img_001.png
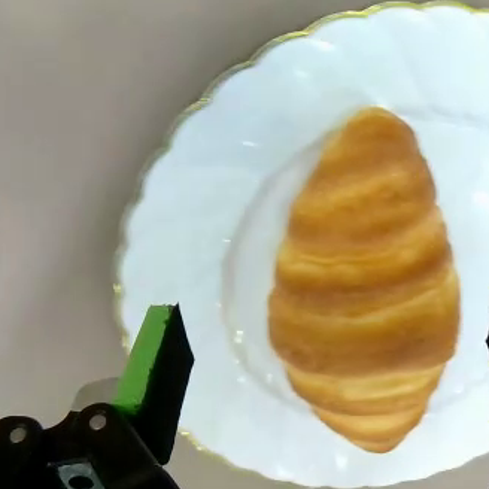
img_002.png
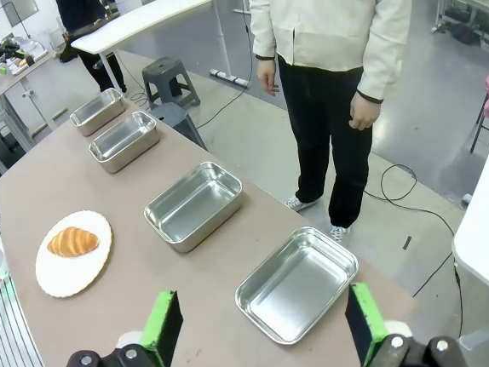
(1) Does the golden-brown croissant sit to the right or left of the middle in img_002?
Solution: left
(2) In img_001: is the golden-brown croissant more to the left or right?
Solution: right
